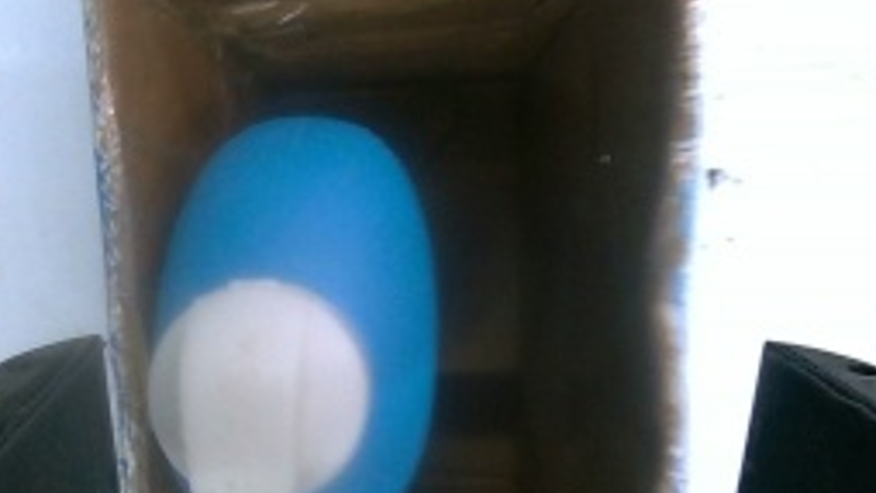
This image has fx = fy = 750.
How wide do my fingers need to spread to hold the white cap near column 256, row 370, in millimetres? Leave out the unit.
30
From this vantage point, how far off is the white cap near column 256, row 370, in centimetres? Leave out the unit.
10.0
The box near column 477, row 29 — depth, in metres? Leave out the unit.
0.208
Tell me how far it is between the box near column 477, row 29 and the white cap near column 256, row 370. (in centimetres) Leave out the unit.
14.7
